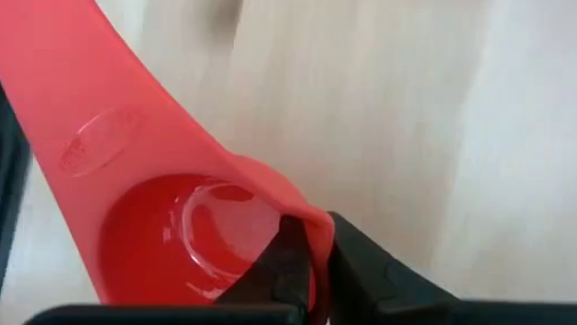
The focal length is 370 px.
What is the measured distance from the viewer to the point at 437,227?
132 mm

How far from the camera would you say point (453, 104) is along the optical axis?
13.4cm

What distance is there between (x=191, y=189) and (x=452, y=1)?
11.4cm

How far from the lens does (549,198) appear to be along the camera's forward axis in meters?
0.126

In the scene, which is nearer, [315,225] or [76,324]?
[76,324]

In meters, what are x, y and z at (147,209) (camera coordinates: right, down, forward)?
(-0.043, 0.014, 0.109)

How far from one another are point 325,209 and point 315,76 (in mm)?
52

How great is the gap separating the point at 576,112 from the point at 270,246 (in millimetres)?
115

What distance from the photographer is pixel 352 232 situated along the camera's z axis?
0.092 meters

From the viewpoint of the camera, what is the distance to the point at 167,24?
0.528ft

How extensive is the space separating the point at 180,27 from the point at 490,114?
0.128 metres

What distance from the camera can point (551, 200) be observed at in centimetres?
12.5

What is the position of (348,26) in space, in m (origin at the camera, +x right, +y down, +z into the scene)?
(0.023, -0.053, 0.144)

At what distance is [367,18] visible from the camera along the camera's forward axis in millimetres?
142

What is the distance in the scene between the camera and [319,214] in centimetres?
10.4

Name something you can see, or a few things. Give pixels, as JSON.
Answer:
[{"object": "handle", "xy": [78, 106]}]

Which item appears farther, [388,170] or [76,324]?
[388,170]

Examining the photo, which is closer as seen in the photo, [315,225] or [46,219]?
[315,225]
